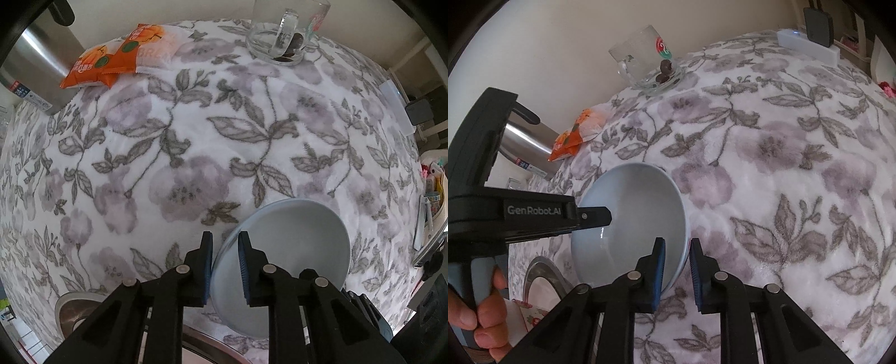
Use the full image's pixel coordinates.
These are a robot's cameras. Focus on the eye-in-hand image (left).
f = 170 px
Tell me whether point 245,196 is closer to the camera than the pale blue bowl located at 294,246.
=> no
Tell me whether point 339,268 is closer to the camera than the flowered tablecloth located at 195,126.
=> yes
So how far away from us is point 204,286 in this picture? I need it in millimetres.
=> 73 mm
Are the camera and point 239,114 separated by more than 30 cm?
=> no
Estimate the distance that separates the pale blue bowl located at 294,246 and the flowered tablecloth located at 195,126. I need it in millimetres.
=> 143 mm
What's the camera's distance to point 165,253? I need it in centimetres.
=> 14.8 cm
